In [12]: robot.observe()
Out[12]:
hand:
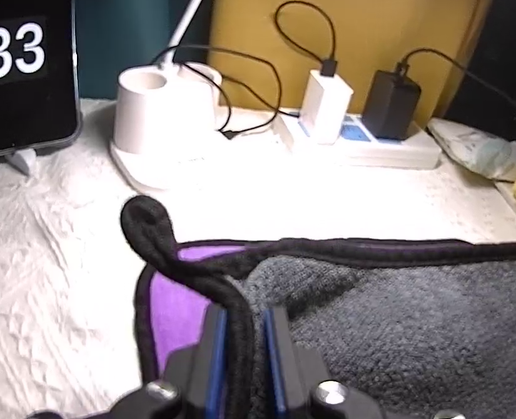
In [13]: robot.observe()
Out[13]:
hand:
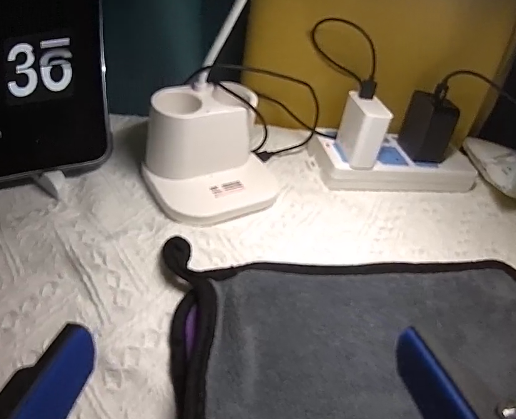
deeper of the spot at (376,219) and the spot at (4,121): The spot at (376,219)
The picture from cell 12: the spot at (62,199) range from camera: 10.4 inches
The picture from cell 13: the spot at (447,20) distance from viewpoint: 12.2 inches
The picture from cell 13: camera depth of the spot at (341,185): 13.8 inches
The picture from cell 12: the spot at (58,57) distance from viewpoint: 11.2 inches
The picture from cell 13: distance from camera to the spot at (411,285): 10.4 inches
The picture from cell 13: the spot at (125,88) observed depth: 13.9 inches
